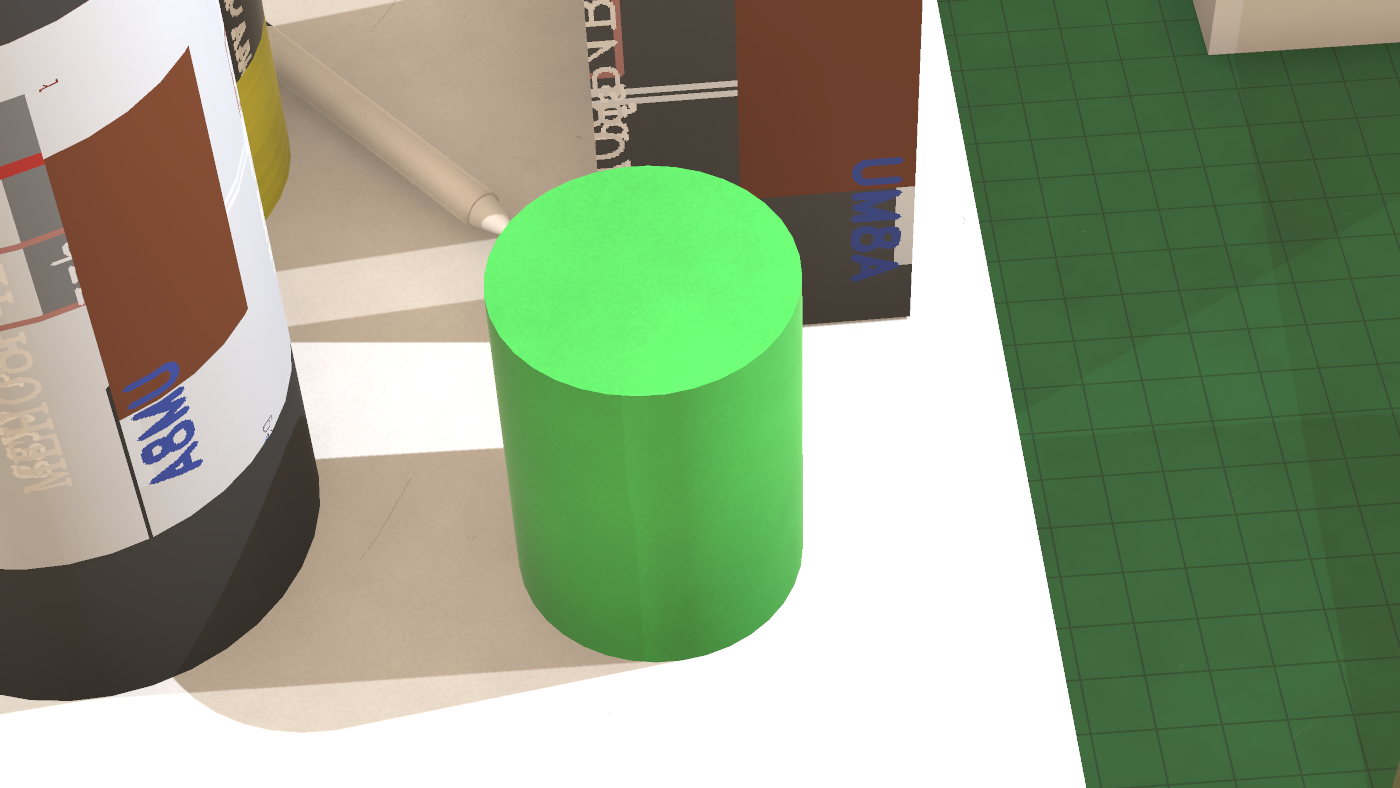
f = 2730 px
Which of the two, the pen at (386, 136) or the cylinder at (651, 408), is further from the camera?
the pen
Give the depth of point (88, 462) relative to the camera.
~46.0 centimetres
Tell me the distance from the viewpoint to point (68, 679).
~50.2 centimetres
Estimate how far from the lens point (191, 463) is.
~47.6 centimetres
